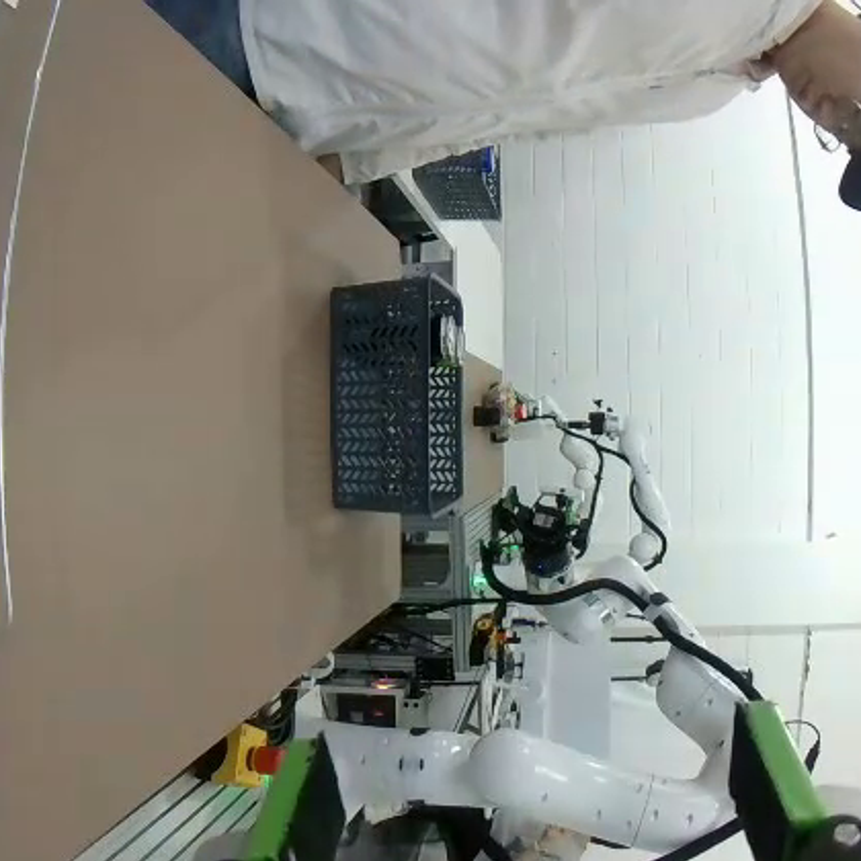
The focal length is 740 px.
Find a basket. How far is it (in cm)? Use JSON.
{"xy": [394, 333], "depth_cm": 85.3}
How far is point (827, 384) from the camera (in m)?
4.082
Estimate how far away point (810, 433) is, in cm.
410.4
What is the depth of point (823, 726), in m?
4.130
